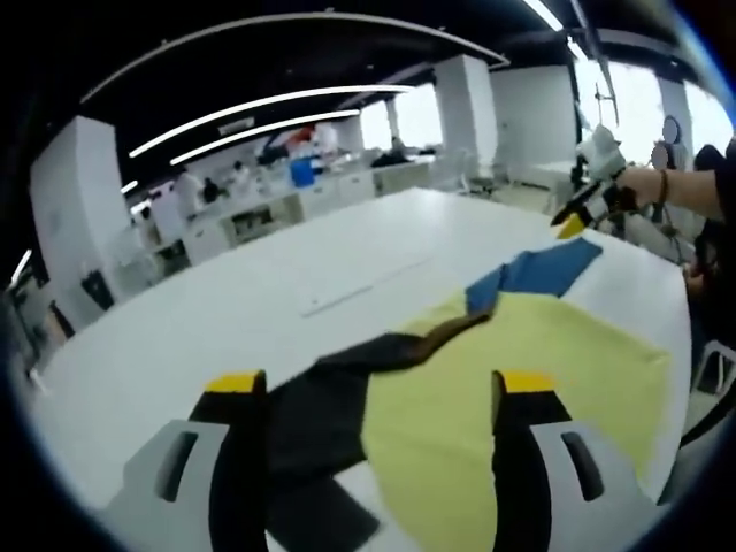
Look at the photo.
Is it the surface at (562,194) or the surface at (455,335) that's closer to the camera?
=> Going with the surface at (455,335).
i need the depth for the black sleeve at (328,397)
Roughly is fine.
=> Depth: 243mm.
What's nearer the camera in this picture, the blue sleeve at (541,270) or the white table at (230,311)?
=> The blue sleeve is in front.
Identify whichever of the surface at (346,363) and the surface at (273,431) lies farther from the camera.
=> That's the surface at (346,363).
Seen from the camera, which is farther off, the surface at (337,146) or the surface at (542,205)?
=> That would be the surface at (337,146).
